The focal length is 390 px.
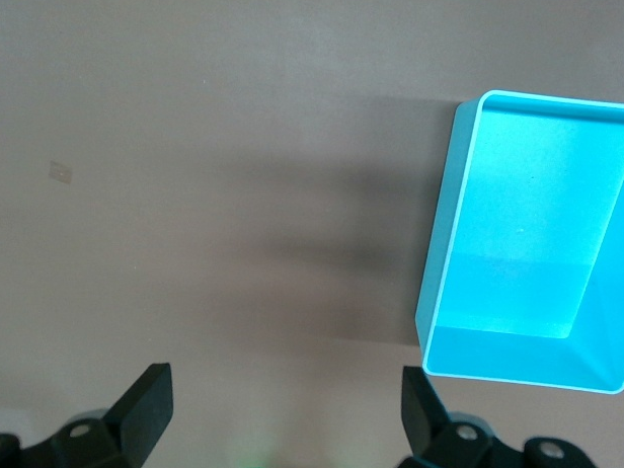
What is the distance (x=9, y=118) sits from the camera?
1.623 feet

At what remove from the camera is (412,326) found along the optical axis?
555mm

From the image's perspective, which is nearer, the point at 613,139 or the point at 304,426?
the point at 613,139

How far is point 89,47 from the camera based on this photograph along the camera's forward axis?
465mm

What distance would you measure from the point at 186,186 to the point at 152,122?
3.51 inches

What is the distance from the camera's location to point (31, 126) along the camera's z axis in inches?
19.54

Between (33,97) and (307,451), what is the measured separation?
2.102ft

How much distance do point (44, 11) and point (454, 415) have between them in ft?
2.489

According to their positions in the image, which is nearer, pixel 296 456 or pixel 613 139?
pixel 613 139

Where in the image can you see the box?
[441,252]

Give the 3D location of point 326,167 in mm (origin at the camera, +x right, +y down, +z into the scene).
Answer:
(19, -84, 494)

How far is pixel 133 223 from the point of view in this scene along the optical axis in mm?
530

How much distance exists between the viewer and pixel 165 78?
47.1cm

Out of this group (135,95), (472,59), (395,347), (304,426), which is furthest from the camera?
(304,426)

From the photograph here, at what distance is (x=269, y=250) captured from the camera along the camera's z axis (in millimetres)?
531

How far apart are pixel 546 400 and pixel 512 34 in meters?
0.515

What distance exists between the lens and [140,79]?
473mm

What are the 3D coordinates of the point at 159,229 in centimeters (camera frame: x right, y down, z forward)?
(-20.6, -0.6, 53.0)
